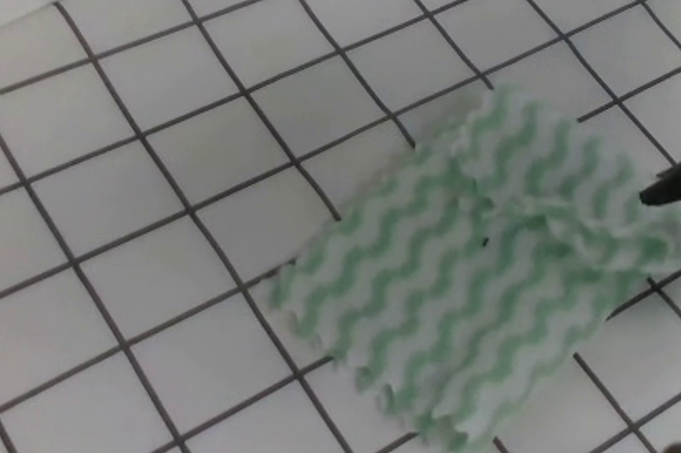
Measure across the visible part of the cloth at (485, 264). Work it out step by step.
True size ~ 10.2 cm
Opposite edges: (397, 168), (570, 356)
Size in the image = sqrt((570 - 397)**2 + (356 - 168)**2) = 255 px
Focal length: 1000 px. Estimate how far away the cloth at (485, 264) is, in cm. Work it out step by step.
Distance = focal length * true size / size in the image = 1000 * 10.2 / 255 = 40.0 cm
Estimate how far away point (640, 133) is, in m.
0.436
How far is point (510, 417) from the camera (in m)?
0.363
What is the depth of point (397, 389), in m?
0.361
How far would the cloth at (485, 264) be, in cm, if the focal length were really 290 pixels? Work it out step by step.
Distance = focal length * true size / size in the image = 290 * 10.2 / 255 = 11.6 cm
